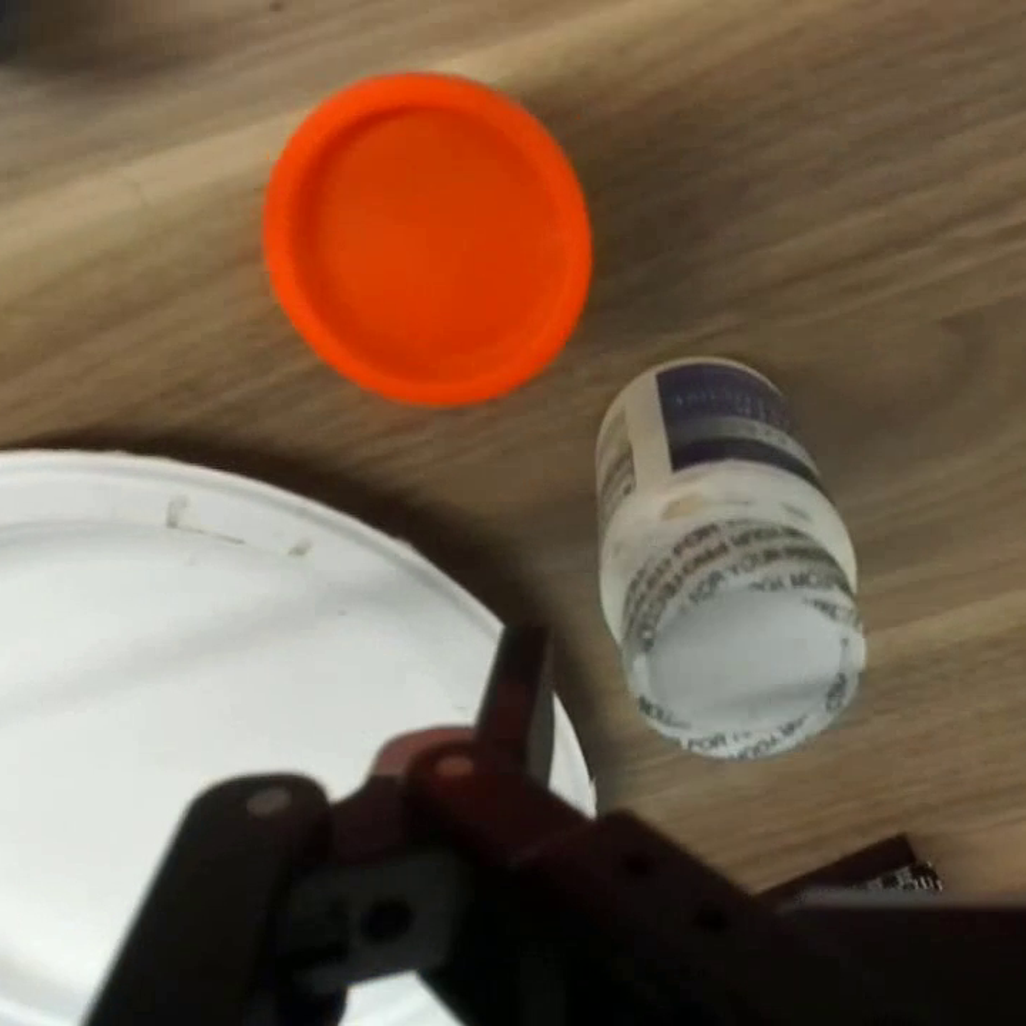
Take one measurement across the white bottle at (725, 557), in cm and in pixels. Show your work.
Real size ≈ 4.4 cm
Edge pixels: (601, 572), (851, 543)
Size in pixels = √((851 − 601)² + (572 − 543)²) = 252 px
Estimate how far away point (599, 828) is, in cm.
9.7
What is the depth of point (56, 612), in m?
0.253
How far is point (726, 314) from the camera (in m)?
0.227
